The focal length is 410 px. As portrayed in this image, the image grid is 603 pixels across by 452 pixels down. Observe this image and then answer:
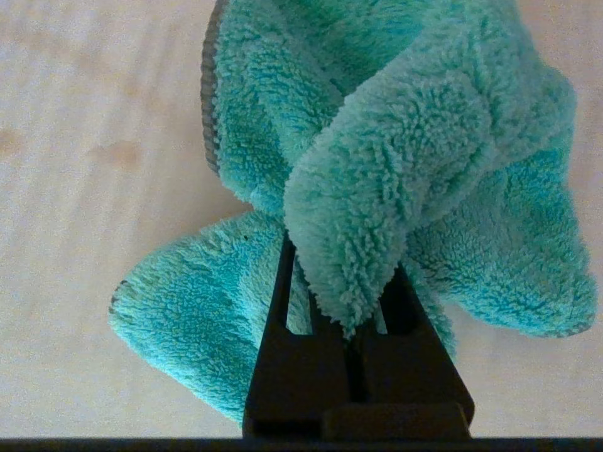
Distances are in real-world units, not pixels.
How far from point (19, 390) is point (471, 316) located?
0.17 metres

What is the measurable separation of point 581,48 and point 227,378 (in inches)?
7.42

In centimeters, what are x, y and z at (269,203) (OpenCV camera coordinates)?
(-1.0, -0.7, 12.7)

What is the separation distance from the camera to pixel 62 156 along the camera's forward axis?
0.520 ft

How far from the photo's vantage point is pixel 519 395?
0.15 meters

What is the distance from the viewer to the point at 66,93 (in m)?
0.16

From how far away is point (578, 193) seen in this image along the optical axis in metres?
0.16

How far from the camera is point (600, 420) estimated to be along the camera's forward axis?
15.5 centimetres

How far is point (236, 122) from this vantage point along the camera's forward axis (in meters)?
0.12

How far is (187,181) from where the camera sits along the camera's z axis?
158 millimetres

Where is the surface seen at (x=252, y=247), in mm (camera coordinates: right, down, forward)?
(-15, 7, 128)

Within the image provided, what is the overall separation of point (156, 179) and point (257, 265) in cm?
6.1

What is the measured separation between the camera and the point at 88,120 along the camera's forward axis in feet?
0.52
